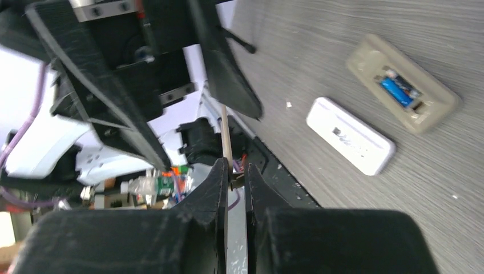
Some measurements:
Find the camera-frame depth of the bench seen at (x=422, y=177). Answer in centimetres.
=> 26.0
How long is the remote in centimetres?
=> 12.6
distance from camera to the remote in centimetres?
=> 29.2
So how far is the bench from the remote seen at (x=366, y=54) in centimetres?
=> 15.1
